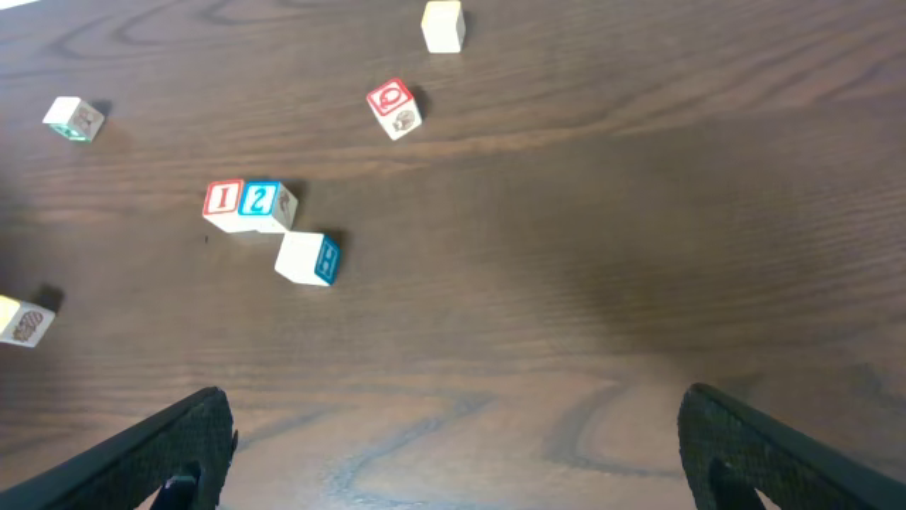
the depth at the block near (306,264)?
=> around 31.7 cm
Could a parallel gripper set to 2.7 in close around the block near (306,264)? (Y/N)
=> Y
